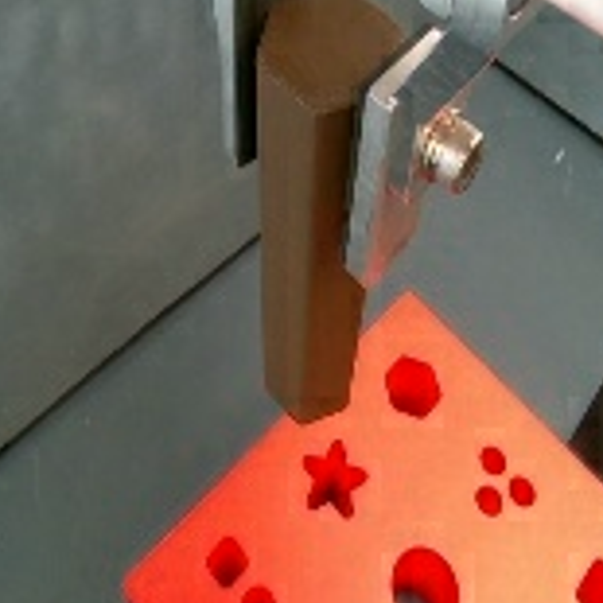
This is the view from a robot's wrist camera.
In the depth comparison of point <359, 64> and point <56, 223>, the closer one is point <359, 64>.
From point <527, 332> to point <359, 64> it is 0.374 m.
Measured from the camera, point <180, 492> is 0.392 m away.
In this image, the depth of point <126, 254> is roughly 0.436 m.
The distance from the camera to point <527, 332> exceeds that to point <429, 437> by 0.103 m.
The real-world distance between point <429, 437> and point <180, 492> is approximately 0.160 m.
From the viewpoint of this photo, point <519, 519> is 0.342 m away.
